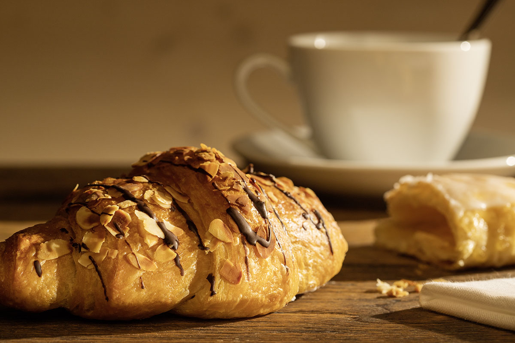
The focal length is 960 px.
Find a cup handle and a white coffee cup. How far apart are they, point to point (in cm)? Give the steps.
Cup handle: at (252, 103), depth ≈ 52.2 cm
White coffee cup: at (379, 91), depth ≈ 46.0 cm
Difference across the image ≈ 6.1 cm
Depth difference = 52.2 - 46.0 = 6.2 cm
Straight-line distance = √(difference across the image² + depth difference²) = √(6.1² + 6.2²) = 8.7 cm
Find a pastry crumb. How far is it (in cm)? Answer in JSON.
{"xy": [397, 287], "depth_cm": 33.3}
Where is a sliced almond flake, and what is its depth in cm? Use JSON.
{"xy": [53, 249], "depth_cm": 29.7}
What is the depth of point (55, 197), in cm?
45.0
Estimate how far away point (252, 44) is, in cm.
71.6
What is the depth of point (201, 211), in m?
0.308
